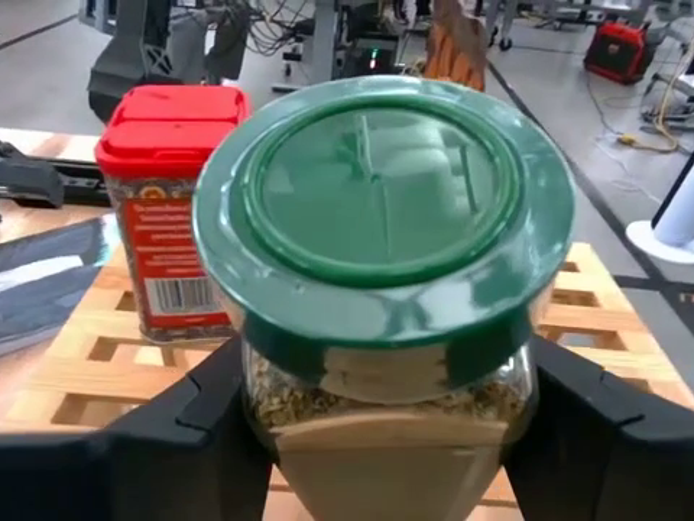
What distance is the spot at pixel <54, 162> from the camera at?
It's roughly 0.583 m from the lens.
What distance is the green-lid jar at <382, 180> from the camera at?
It's roughly 0.067 m from the lens.
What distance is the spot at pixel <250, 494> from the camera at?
It's roughly 0.078 m from the lens.
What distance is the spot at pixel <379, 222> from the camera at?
It's roughly 0.063 m from the lens.
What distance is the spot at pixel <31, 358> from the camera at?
It's roughly 0.370 m from the lens.
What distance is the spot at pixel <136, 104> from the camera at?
It's roughly 0.159 m from the lens.
